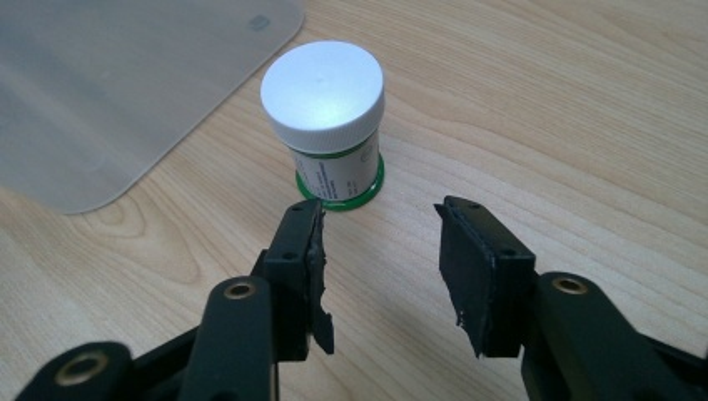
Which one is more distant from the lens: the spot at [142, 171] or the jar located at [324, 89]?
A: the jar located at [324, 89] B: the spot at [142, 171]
B
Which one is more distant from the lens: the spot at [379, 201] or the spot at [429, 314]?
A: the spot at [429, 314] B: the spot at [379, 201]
B
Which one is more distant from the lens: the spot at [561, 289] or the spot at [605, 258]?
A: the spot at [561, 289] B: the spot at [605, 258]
B
